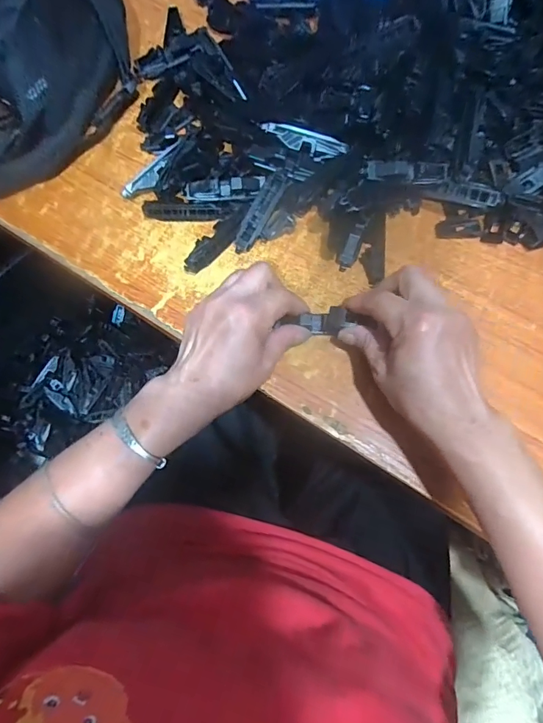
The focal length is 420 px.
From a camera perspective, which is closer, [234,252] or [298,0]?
[234,252]

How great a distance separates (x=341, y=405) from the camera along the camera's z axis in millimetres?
361

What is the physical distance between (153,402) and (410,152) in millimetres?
312

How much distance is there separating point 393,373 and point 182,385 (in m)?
0.154

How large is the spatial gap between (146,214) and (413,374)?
29.3cm

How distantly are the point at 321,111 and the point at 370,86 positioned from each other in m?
0.047

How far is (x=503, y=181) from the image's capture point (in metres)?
0.404

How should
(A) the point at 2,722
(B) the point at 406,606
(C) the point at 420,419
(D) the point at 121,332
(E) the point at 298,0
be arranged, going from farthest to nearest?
(D) the point at 121,332 > (E) the point at 298,0 > (B) the point at 406,606 > (C) the point at 420,419 > (A) the point at 2,722

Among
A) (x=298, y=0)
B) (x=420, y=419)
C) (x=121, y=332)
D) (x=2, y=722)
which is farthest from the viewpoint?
(x=121, y=332)

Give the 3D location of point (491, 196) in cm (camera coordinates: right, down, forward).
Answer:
(19.8, -14.8, 37.5)

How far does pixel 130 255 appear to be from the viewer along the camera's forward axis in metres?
0.401

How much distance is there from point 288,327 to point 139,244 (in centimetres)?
17.5

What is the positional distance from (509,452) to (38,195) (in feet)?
1.551

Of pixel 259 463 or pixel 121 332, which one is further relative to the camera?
pixel 121 332

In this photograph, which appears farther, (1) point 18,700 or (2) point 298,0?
(2) point 298,0

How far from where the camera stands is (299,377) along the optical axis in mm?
370

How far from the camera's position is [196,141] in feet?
1.300

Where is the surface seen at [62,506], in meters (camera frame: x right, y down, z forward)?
(-0.147, 0.102, 0.293)

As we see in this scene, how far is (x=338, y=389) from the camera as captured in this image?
1.196ft

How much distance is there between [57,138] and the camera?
41.8cm

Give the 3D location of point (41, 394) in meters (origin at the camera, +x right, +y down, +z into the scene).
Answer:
(-0.420, 0.061, 0.764)

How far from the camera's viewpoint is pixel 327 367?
36.9cm

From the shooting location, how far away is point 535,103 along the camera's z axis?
39.6 cm
